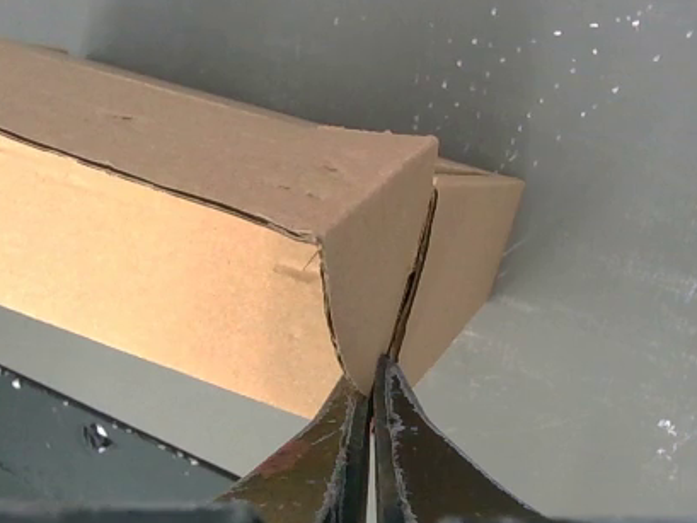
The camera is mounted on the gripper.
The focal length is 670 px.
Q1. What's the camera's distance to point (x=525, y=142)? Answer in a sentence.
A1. Point (x=525, y=142) has a depth from the camera of 12.1 inches.

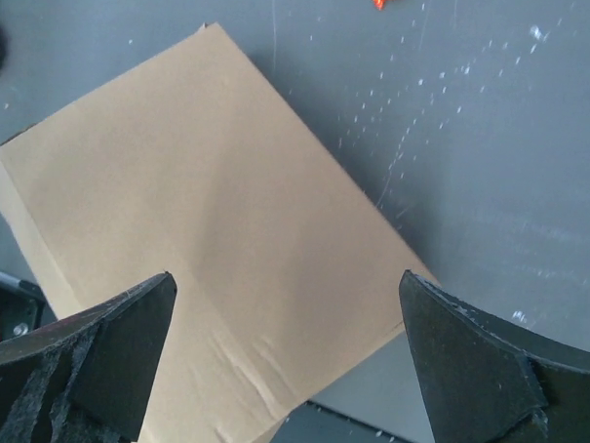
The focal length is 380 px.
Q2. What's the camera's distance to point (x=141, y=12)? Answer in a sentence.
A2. Point (x=141, y=12) has a depth from the camera of 15.5 inches.

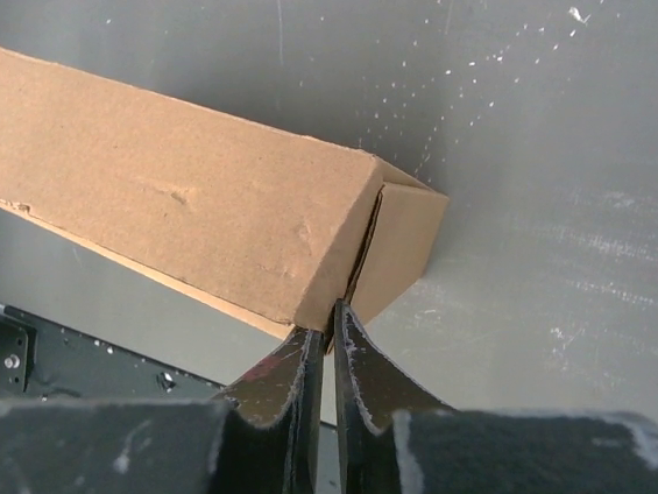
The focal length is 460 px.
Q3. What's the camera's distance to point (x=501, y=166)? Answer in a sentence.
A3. Point (x=501, y=166) has a depth from the camera of 11.6 inches.

